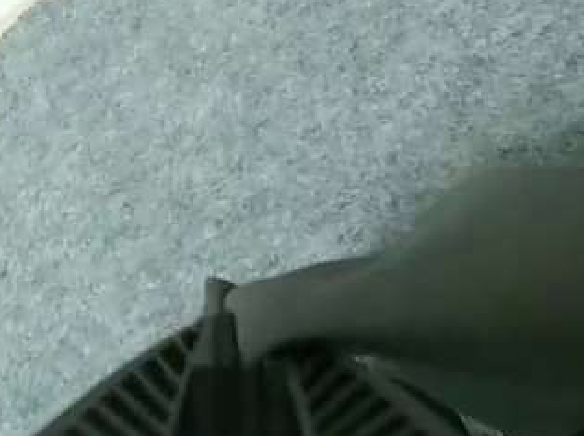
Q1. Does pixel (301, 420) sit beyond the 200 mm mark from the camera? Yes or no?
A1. No

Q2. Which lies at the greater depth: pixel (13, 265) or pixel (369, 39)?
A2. pixel (13, 265)

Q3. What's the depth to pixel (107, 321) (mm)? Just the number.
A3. 343

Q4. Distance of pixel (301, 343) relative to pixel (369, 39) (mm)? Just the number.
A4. 223

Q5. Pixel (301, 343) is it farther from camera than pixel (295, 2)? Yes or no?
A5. No

